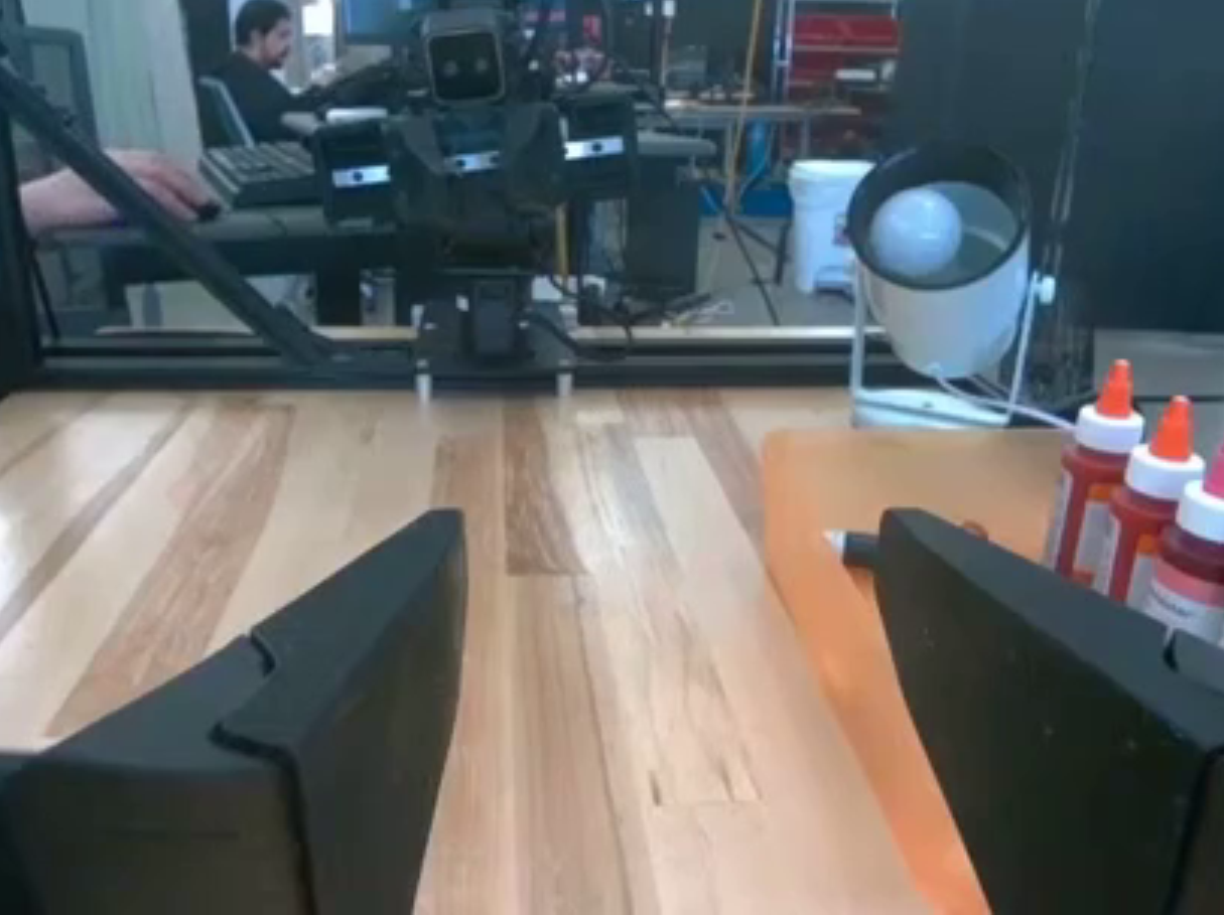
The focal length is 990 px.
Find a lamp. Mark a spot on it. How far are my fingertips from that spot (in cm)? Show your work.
Where the fingertips would meet: pixel (676, 544), depth ≈ 10.9 cm
Lamp: pixel (950, 291), depth ≈ 60.2 cm
Forward = object depth - fingertip depth = 60.2 - 10.9 = 49.3 cm
Right of the fingertips ≈ 21.6 cm
Down from the fingertips ≈ -7.1 cm
Total distance = sqrt(forward^2 + right^2 + down^2) = sqrt(49.3^2 + 21.6^2 + (-7.1)^2) = 54.3 cm
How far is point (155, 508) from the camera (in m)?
0.553
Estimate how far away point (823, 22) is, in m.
4.223
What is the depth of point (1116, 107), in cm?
347.3
